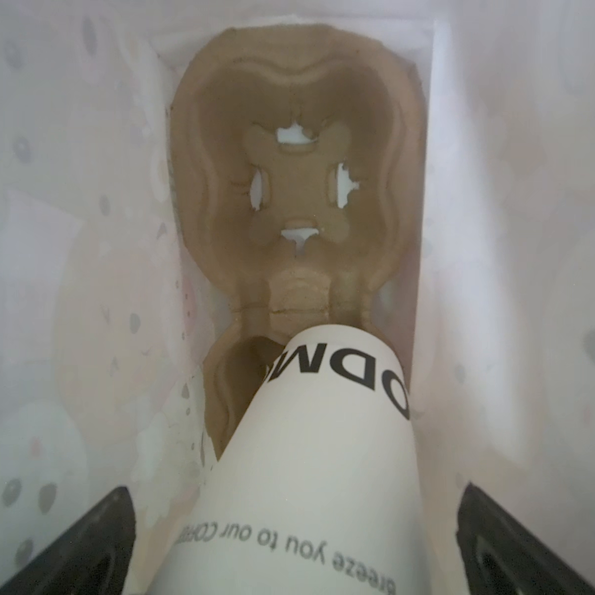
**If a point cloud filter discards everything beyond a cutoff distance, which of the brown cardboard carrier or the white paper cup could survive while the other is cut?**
the white paper cup

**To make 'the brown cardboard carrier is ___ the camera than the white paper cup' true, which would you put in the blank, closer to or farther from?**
farther from

